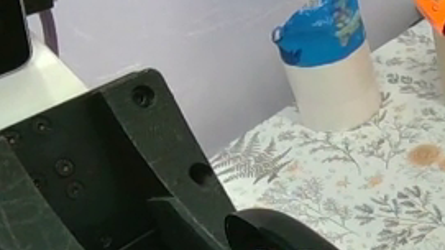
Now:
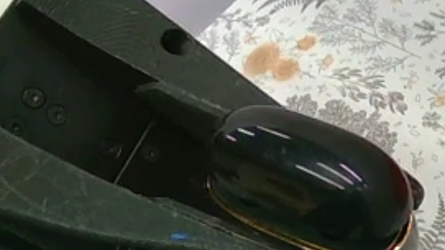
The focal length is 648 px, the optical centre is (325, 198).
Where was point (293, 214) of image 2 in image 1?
moved
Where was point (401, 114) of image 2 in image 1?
out of view
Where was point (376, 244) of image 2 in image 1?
moved
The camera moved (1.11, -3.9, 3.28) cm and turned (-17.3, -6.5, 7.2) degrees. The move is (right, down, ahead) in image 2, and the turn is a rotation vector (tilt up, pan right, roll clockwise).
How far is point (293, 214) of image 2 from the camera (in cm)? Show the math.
Same point in image 1: it moved, so can't triangulate
Depth by eye ≈ 15.1 cm
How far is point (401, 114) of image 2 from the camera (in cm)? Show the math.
Same point in image 1: out of view, so can't triangulate
Depth by eye ≈ 60.6 cm
